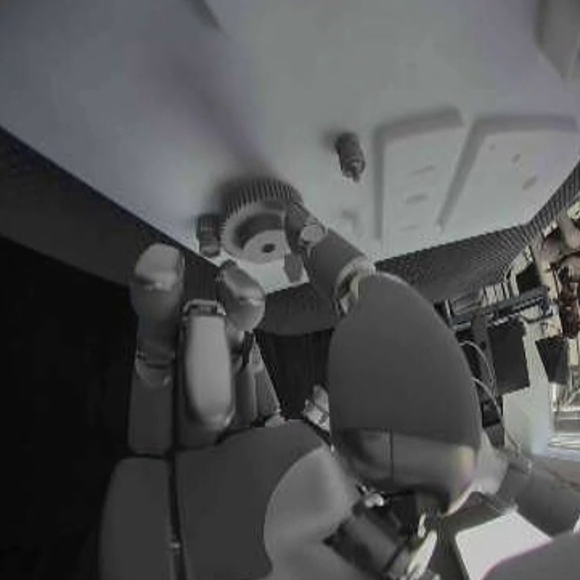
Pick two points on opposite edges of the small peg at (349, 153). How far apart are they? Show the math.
Physical size ≈ 2.4 cm
Endpoints: (343, 132), (358, 181)
Size in pixels = √((358 − 343)² + (181 − 132)²) = 51 px
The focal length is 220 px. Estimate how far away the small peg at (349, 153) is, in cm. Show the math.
Depth = focal length × physical size / size in pixels = 220 × 2.4 / 51 = 10.4 cm
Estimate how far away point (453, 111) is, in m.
0.08
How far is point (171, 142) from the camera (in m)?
0.09
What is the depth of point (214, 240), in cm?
14.1
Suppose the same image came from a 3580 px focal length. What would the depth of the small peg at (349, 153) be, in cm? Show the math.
Depth = focal length × physical size / size in pixels = 3580 × 2.4 / 51 = 168.5 cm
